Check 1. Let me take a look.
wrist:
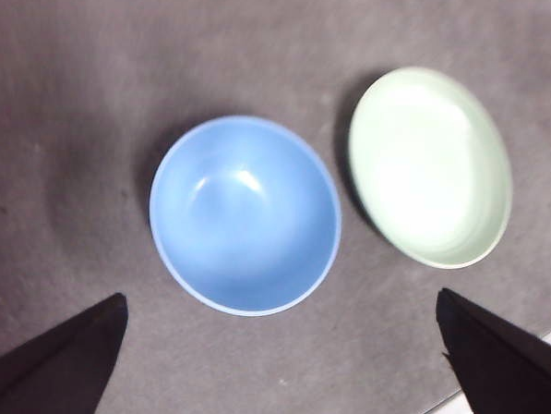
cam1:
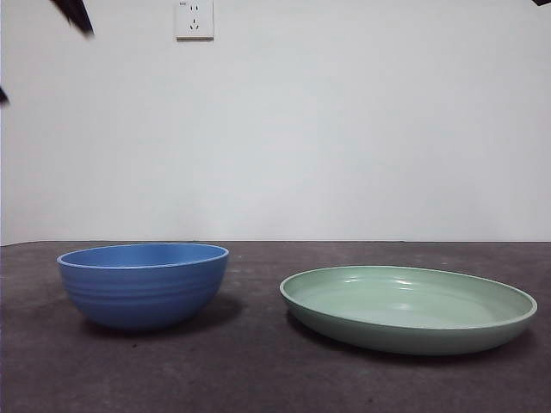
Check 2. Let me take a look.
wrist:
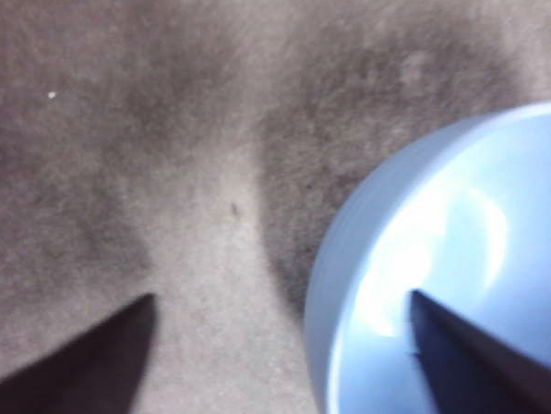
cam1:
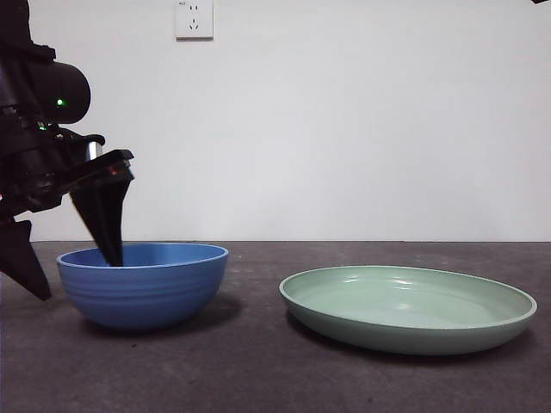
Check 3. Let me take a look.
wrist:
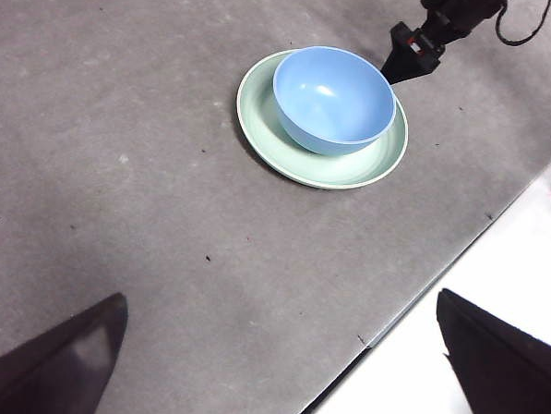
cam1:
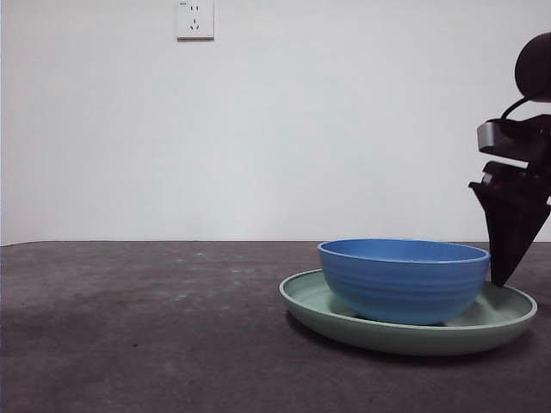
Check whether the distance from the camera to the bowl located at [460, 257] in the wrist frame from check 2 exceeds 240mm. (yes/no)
no
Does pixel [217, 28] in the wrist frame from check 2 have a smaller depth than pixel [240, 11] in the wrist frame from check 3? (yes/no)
yes
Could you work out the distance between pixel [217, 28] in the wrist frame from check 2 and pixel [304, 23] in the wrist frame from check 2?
29mm
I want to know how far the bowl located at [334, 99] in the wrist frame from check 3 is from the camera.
511mm
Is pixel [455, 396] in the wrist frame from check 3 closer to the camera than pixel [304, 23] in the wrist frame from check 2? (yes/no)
no
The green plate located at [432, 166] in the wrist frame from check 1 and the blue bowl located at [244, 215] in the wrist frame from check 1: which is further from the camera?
the green plate
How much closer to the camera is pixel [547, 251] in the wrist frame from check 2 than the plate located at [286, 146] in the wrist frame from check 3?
304mm
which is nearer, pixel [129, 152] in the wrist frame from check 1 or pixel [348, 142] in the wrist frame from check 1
pixel [129, 152] in the wrist frame from check 1
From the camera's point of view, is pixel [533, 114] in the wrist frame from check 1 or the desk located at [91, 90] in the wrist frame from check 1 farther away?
pixel [533, 114] in the wrist frame from check 1
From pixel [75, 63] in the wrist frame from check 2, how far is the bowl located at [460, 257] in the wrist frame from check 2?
150mm
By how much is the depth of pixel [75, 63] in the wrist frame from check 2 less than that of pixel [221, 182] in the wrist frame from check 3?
314mm
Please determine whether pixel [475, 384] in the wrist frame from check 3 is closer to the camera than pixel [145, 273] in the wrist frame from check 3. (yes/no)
yes
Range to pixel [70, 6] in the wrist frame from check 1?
318mm
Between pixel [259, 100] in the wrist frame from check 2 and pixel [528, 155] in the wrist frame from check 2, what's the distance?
96mm
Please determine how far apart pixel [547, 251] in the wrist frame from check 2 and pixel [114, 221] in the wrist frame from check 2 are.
159mm
